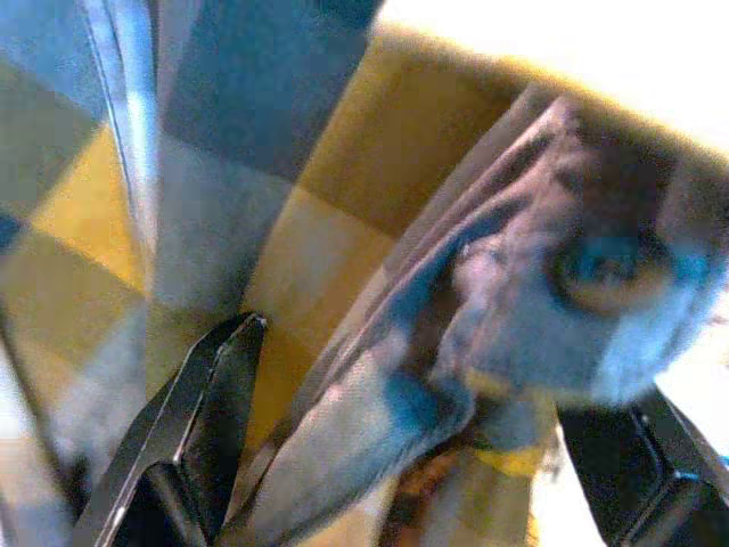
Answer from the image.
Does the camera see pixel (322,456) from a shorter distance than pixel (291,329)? yep
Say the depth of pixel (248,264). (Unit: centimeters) 9.9 cm
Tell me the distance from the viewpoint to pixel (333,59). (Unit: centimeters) 8.3 cm
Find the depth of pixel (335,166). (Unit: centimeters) 9.2 cm
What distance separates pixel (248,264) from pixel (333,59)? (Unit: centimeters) 4.5 cm
